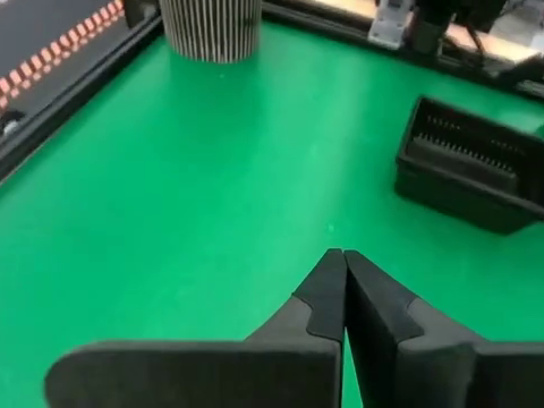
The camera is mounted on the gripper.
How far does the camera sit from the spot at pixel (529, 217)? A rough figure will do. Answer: The camera is separated from the spot at pixel (529, 217) by 321 millimeters.
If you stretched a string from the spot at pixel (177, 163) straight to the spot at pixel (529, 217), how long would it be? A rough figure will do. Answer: As the crow flies, the spot at pixel (177, 163) to the spot at pixel (529, 217) is 353 millimeters.
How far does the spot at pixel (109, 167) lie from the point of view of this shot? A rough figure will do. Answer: From where the picture was taken, the spot at pixel (109, 167) is about 388 millimeters away.
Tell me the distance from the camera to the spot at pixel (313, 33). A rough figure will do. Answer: The spot at pixel (313, 33) lies at roughly 574 millimeters from the camera.
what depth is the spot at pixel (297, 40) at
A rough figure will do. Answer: The spot at pixel (297, 40) sits 560 millimeters from the camera.
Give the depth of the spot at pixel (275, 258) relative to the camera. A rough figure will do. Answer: From the lens, the spot at pixel (275, 258) is about 336 millimeters away.
